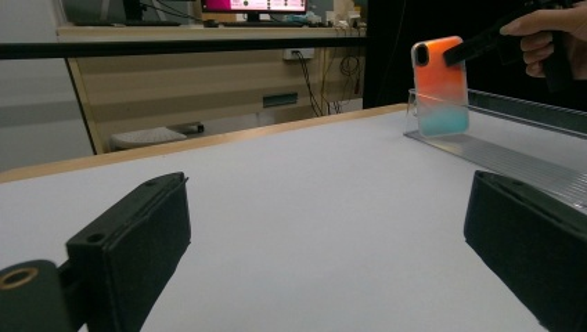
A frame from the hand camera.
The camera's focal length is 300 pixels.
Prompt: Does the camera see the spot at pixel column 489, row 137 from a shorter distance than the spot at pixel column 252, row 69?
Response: yes

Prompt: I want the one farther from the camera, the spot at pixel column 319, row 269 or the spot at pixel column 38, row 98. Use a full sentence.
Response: Of the spot at pixel column 319, row 269 and the spot at pixel column 38, row 98, the camera is farther from the spot at pixel column 38, row 98.

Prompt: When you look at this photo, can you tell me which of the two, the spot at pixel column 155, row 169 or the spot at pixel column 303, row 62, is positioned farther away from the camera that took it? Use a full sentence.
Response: Ranking the spot at pixel column 155, row 169 and the spot at pixel column 303, row 62 by depth, the farther comes out as the spot at pixel column 303, row 62.

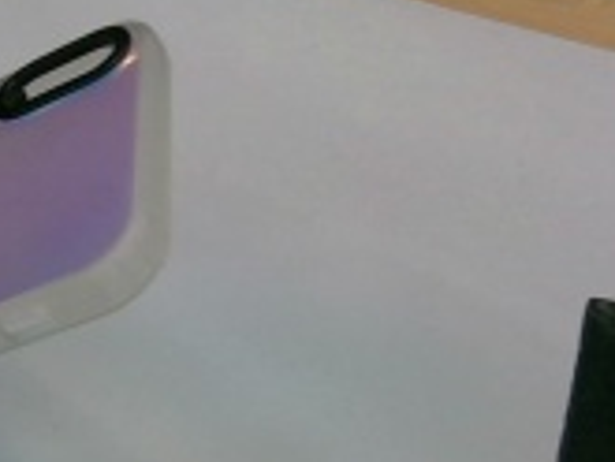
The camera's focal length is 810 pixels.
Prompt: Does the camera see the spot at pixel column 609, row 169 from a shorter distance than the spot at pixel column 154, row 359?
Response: no

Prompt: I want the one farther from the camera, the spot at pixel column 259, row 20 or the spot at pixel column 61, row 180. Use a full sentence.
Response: Of the spot at pixel column 259, row 20 and the spot at pixel column 61, row 180, the camera is farther from the spot at pixel column 259, row 20.

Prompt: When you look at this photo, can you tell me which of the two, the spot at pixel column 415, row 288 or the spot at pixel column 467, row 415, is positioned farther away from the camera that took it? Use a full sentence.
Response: Ranking the spot at pixel column 415, row 288 and the spot at pixel column 467, row 415 by depth, the farther comes out as the spot at pixel column 415, row 288.

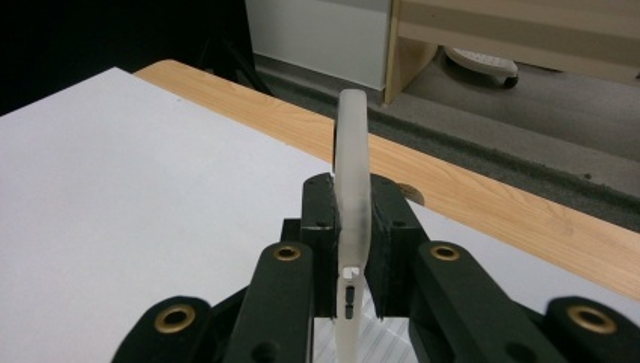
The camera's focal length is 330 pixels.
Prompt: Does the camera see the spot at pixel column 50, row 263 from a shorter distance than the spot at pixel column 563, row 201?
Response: yes

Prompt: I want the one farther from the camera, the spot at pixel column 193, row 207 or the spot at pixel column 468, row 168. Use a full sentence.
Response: Of the spot at pixel column 193, row 207 and the spot at pixel column 468, row 168, the camera is farther from the spot at pixel column 468, row 168.

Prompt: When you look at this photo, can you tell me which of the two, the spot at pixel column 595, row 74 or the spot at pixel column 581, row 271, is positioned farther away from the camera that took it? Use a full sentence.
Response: Ranking the spot at pixel column 595, row 74 and the spot at pixel column 581, row 271 by depth, the farther comes out as the spot at pixel column 595, row 74.

